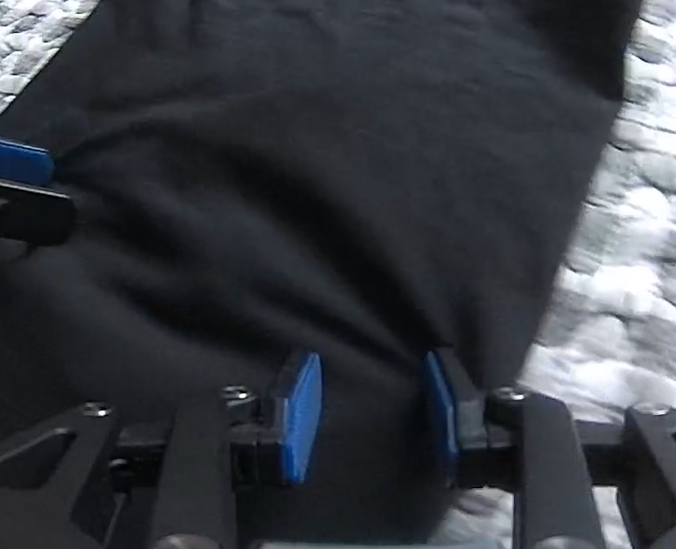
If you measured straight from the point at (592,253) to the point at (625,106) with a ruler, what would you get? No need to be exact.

7 cm.

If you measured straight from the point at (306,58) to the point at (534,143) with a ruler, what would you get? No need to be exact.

8 cm.

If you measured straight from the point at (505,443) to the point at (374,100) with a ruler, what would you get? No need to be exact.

14 cm.

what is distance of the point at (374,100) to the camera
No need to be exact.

20 cm.

